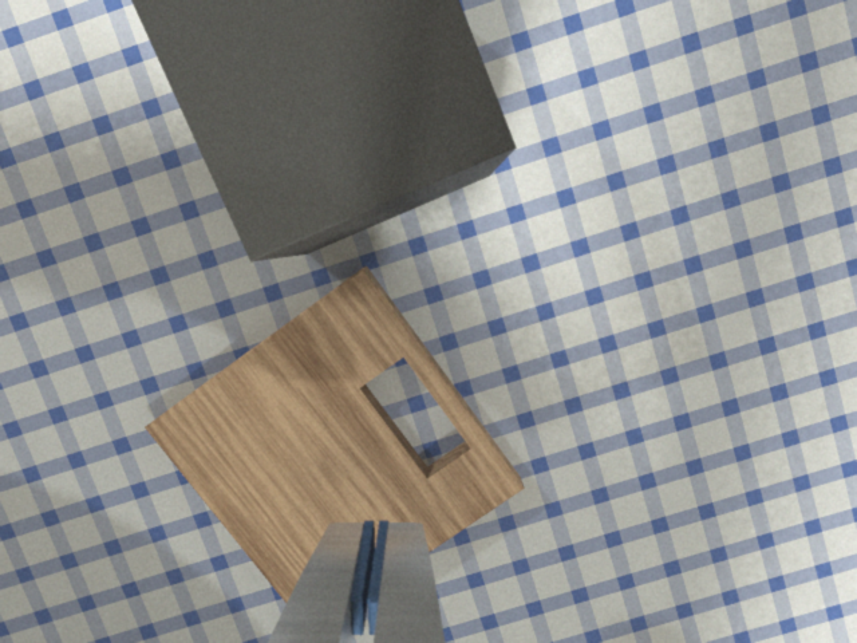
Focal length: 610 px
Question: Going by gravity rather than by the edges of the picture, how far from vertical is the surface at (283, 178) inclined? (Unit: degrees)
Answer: 90

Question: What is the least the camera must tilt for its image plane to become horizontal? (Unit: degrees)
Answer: 8

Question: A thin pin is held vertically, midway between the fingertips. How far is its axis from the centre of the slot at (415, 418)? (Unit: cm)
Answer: 0.9

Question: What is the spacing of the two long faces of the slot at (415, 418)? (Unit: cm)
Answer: 1.4

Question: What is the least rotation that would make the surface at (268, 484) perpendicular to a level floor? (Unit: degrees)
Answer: 90

